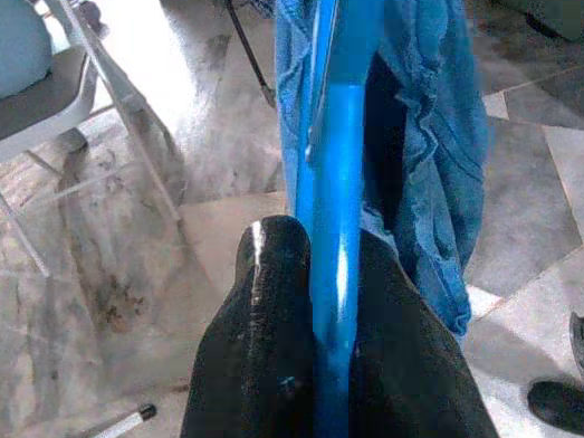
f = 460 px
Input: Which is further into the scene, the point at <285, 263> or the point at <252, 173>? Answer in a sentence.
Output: Between the point at <285, 263> and the point at <252, 173>, the object deeper in the scene is the point at <252, 173>.
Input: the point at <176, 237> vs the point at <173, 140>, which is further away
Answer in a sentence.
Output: When the point at <176, 237> and the point at <173, 140> are compared by camera distance, the farther is the point at <173, 140>.
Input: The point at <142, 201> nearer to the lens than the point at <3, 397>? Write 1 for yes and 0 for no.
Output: 0
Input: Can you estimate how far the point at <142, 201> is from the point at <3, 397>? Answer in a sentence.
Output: The straight-line distance between the point at <3, 397> and the point at <142, 201> is 54.3 cm.
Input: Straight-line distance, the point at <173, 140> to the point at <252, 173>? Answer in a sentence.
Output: The segment joining the point at <173, 140> and the point at <252, 173> has a length of 32.1 cm.
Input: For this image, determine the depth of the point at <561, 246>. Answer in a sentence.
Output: Seen from the camera, the point at <561, 246> lies at a depth of 86.1 cm.
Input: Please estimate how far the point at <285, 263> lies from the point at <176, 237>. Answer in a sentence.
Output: The distance from the point at <285, 263> to the point at <176, 237> is 106.1 cm.
